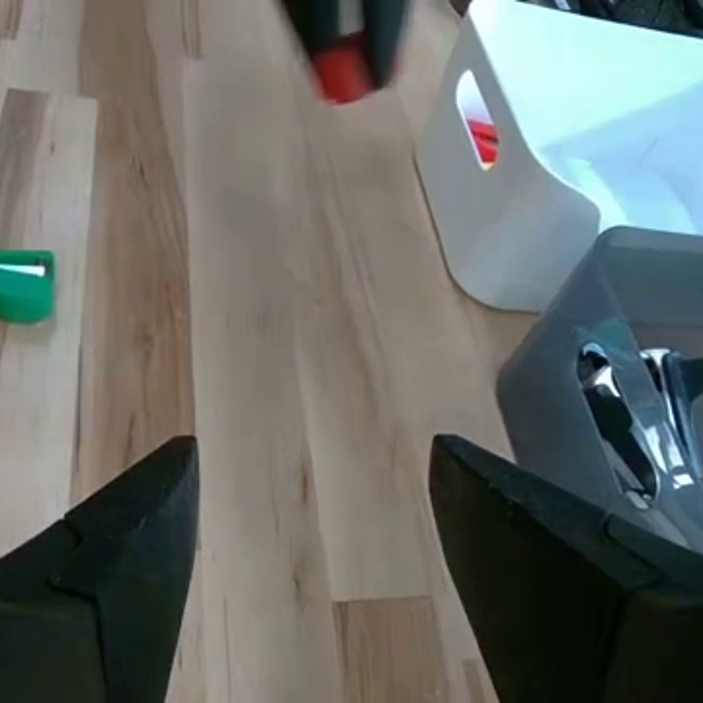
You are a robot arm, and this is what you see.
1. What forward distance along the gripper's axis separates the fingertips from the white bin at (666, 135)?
0.307 m.
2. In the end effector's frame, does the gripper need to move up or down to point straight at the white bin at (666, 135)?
Up.
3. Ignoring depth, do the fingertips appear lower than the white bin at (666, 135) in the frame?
Yes.
